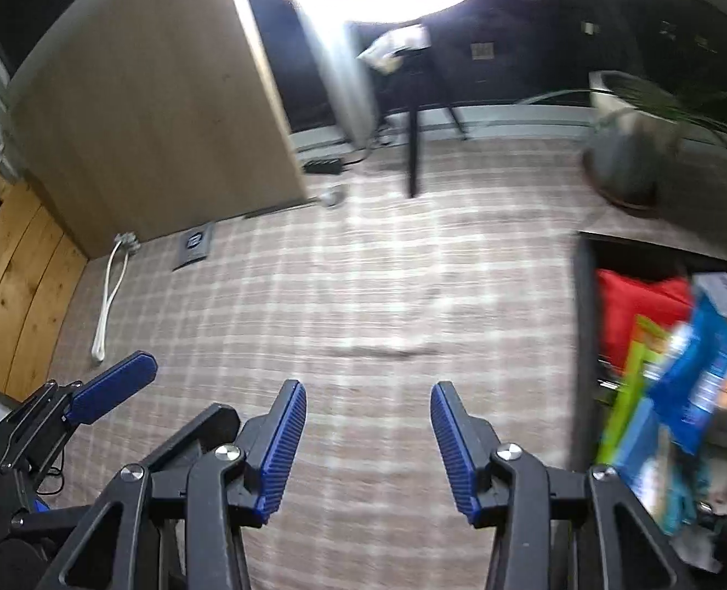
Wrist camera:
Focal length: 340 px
Input: what depth is the surface at x=374, y=294 at
Measure in cm. Leave out the unit.
Output: 37
Input: Does the surface at x=444, y=184 or the surface at x=497, y=468 sit farther from the camera?
Output: surface at x=444, y=184
Input: Under 3 cm from the camera, the surface at x=502, y=517? Return a boolean.
Output: false
Input: Please report the distance between the lens and the surface at x=369, y=380. Measure in cm. Leave out the unit.
Output: 32
Input: For this image, determine the depth of the surface at x=426, y=213. Measure in cm. Leave out the unit.
Output: 42
Input: Does the surface at x=372, y=415 lie beyond 10 cm of the camera? Return a boolean.
Output: true
Input: How far is the surface at x=497, y=468 away from the surface at x=372, y=415 in cm? Leave out the unit.
Output: 24
